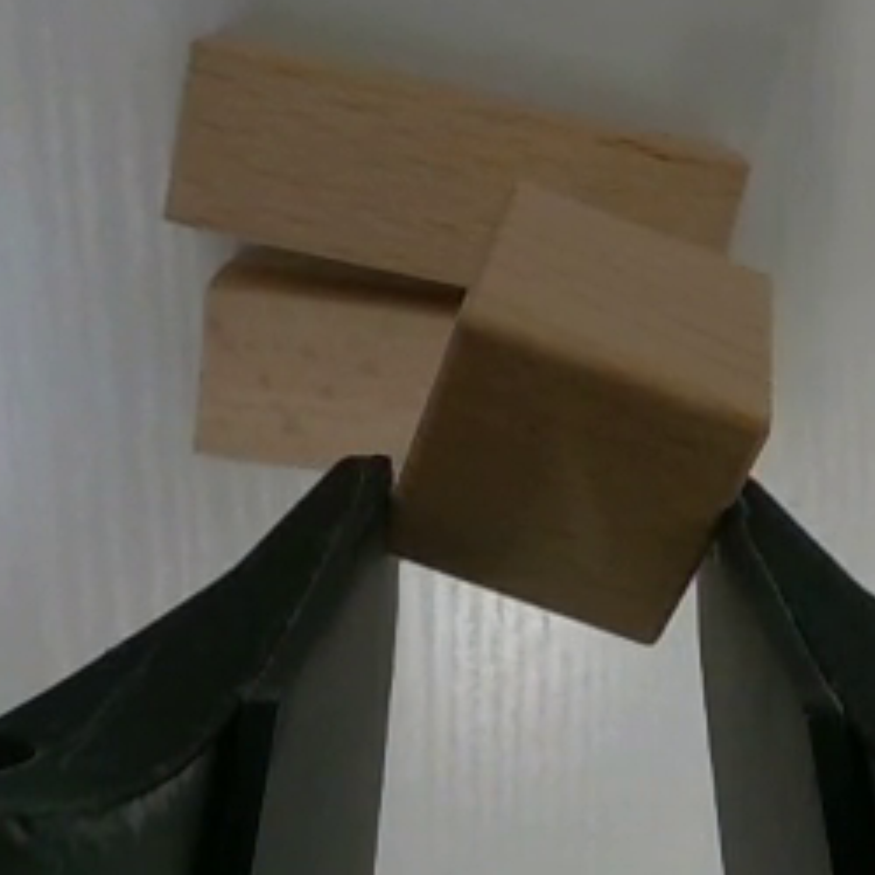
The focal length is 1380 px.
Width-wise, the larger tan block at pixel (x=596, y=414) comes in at 3.0 centimetres.
